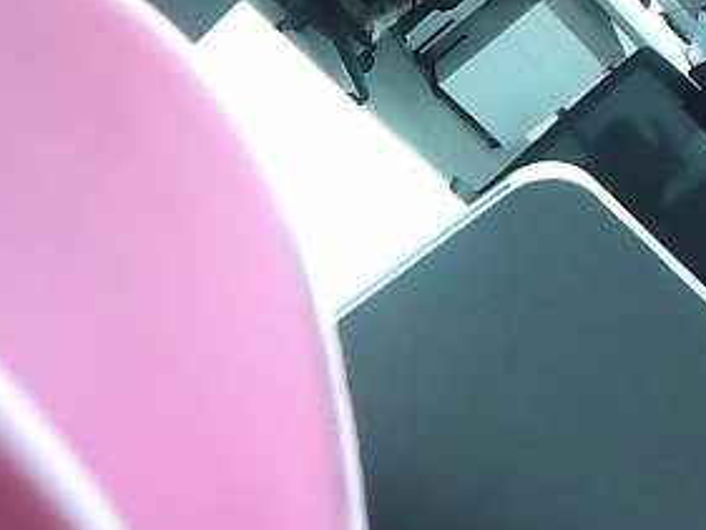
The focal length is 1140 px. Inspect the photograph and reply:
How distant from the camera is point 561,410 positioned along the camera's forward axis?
0.797 meters

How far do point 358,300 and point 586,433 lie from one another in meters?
0.191

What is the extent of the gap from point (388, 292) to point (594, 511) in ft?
0.806

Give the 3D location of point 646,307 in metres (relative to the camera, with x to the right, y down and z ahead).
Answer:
(0.186, 0.027, 0.743)

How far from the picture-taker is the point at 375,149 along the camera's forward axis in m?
1.426

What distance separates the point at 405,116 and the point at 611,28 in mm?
826

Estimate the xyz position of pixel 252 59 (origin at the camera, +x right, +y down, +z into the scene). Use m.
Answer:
(-0.115, -0.237, 1.299)

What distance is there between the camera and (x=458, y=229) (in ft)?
2.341

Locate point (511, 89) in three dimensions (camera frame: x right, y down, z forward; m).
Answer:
(0.585, -0.653, 4.270)

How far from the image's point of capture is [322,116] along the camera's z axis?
4.443 ft

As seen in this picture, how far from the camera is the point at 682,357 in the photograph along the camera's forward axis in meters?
0.765

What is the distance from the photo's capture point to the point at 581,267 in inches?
28.57

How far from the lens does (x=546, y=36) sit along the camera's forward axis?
4.152 m

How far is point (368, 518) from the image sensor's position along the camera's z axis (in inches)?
34.10

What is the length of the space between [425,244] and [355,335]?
8.2cm

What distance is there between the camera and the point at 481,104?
4314 millimetres
